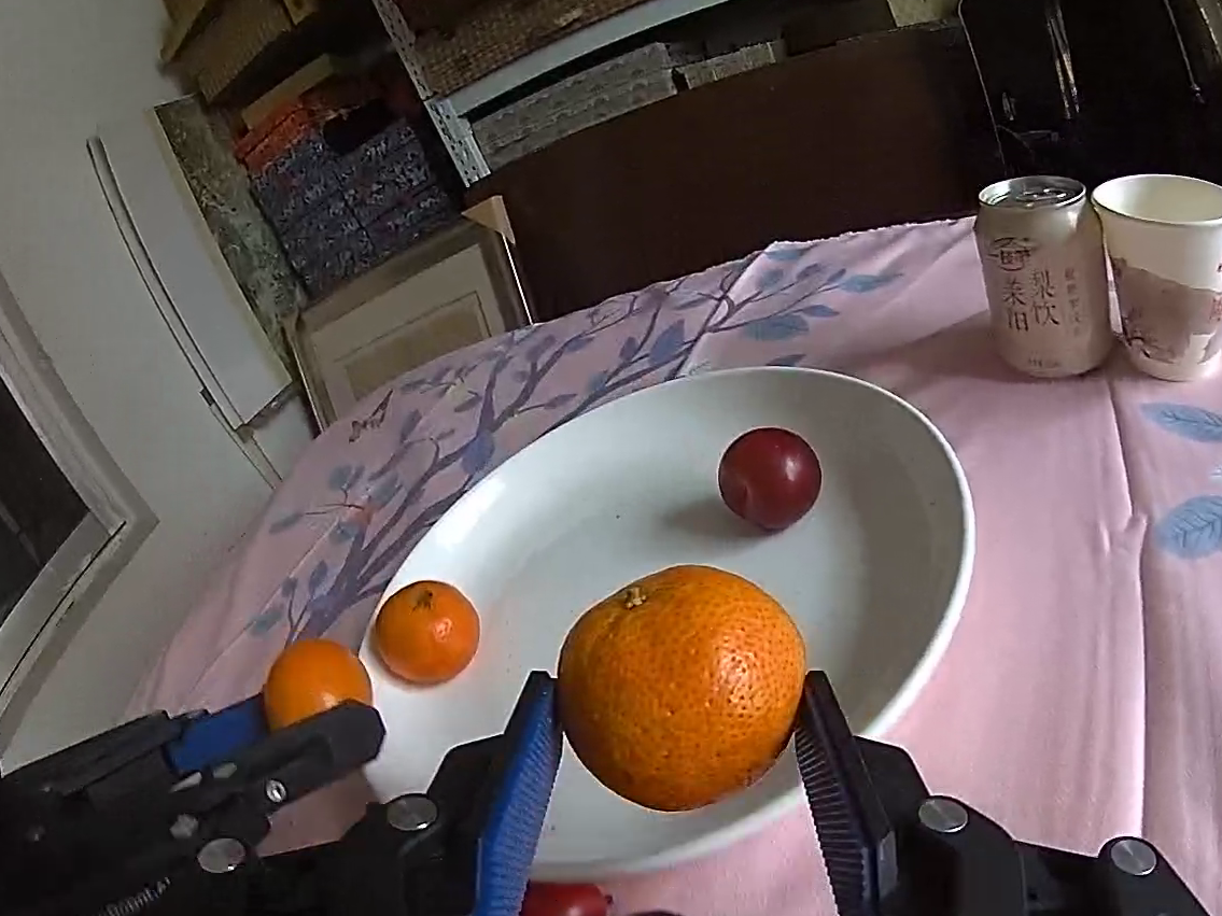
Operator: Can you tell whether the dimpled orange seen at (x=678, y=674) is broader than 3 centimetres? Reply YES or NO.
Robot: YES
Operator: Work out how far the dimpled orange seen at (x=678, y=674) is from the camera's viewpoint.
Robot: The dimpled orange seen at (x=678, y=674) has a depth from the camera of 11 centimetres.
